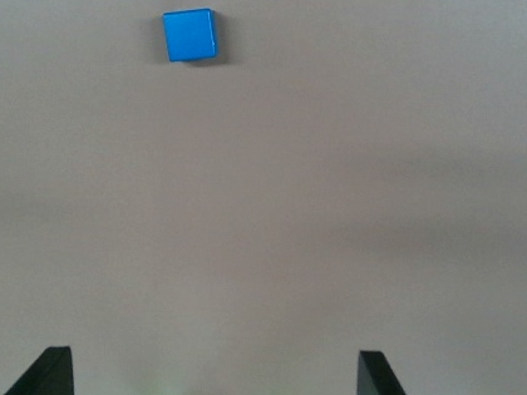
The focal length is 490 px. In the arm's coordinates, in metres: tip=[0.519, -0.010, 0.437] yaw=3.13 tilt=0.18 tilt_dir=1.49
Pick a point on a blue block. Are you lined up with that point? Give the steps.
Blue block: pixel (192, 26)
Going straight down, the gripper lands at: (243, 128)
Gap right in the image ≈ -0.049 m
Gap up in the image ≈ 0.117 m
Image right, in the arm's axes = (cos(yaw), sin(yaw)) = (cos(3.13), sin(3.13)) = (-1.000, 0.012)
Image up, in the arm's axes = (-sin(yaw), cos(yaw)) = (-0.012, -1.000)
Move = gap right × image right + gap up × image up = -0.049 × (-1.000, 0.012) + 0.117 × (-0.012, -1.000) = (0.048, -0.118) m
Goal = tip + move = (0.519, -0.010) + (0.048, -0.118) = (0.567, -0.128) m
Distance to move = √(0.048² + (-0.118)²) = 0.127 m
Lined up (within 0.02 m)? 0.127 ≥ 0.02, so no
